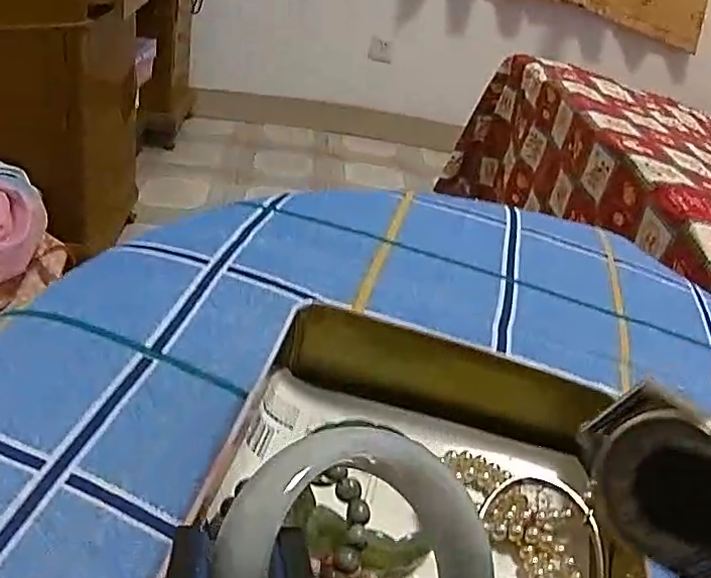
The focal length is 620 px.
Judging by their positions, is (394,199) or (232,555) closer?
(232,555)

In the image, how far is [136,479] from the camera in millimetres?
209

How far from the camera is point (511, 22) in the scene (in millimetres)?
2112

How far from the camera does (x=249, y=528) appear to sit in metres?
0.111

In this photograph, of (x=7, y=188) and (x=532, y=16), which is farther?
(x=532, y=16)

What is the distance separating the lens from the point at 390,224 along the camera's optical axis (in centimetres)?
41.4

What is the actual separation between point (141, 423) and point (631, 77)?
2498 millimetres

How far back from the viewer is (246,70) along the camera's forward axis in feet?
7.200

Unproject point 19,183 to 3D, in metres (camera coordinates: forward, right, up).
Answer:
(1.032, -0.614, 0.218)

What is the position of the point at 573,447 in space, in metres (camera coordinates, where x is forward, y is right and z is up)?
(0.267, 0.102, -0.068)

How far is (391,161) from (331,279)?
1914 millimetres

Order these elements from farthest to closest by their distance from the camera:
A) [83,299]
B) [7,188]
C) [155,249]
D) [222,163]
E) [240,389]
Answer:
1. [222,163]
2. [7,188]
3. [155,249]
4. [83,299]
5. [240,389]

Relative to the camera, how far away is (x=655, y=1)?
194.9 centimetres

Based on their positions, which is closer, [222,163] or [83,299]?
[83,299]

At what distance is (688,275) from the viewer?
643 millimetres

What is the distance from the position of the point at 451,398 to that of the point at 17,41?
1062 mm

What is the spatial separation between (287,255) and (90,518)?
20.1 centimetres

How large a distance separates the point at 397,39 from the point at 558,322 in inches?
79.31

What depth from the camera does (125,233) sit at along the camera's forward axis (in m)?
1.504

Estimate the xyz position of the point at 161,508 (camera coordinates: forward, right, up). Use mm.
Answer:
(202, -68, -77)

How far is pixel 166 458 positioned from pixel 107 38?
3.557 ft

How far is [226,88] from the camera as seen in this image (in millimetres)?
2230

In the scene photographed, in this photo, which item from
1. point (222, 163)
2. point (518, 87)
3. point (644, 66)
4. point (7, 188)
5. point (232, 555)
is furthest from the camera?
point (644, 66)
